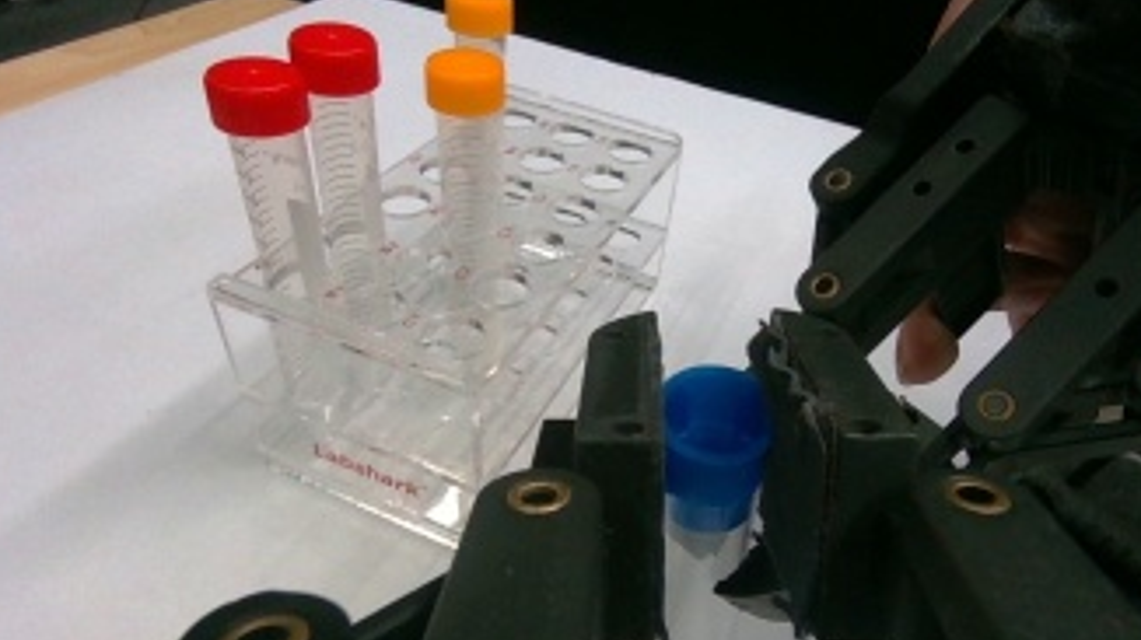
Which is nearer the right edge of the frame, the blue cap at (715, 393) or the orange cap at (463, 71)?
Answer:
The blue cap
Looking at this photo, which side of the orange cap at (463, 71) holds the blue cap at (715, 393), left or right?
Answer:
Right
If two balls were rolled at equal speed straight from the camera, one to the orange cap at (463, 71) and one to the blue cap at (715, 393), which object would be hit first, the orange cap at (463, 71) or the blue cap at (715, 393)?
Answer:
The blue cap
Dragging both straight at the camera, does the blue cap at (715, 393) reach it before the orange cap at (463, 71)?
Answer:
Yes
